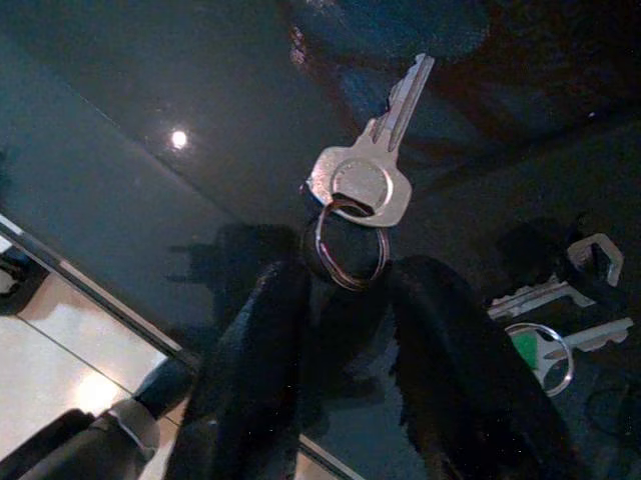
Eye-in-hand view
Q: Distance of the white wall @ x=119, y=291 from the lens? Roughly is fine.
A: There isn't a white wall in this view.
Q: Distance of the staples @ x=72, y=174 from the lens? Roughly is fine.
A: The camera can't see the staples from here.
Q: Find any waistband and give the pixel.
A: I can't spot any waistband.
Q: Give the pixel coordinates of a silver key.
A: x=366, y=170
